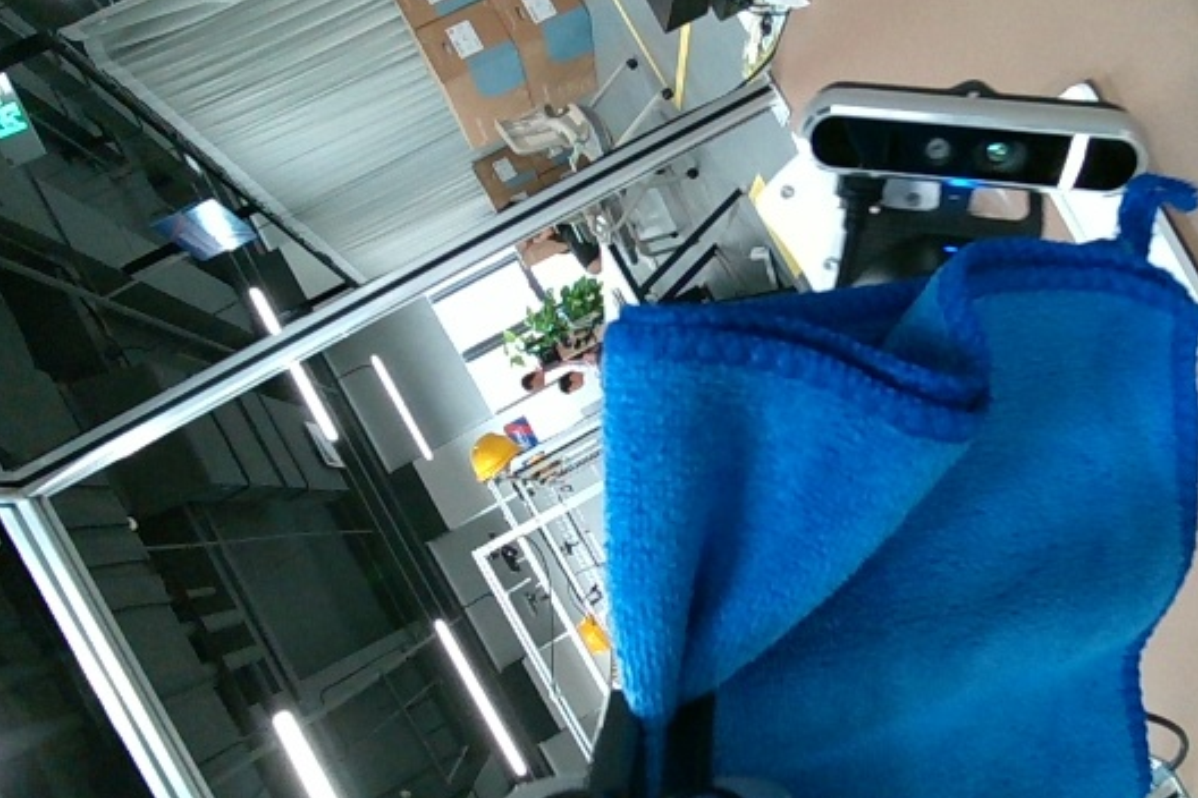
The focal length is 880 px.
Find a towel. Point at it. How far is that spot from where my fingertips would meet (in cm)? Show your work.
Where the fingertips would meet: pixel (660, 737), depth ~ 16.4 cm
Towel: pixel (901, 504), depth ~ 14.7 cm
Ahead = object depth - fingertip depth = 14.7 - 16.4 = -1.7 cm
Right of the fingertips ~ 4.1 cm
Down from the fingertips ~ -4.5 cm
Straight-line distance = sqrt(ahead**2 + right**2 + down**2) = sqrt((-1.7)**2 + 4.1**2 + (-4.5)**2) = 6.3 cm
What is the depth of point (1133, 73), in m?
0.643
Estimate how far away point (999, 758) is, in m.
0.167
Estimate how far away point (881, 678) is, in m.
0.158
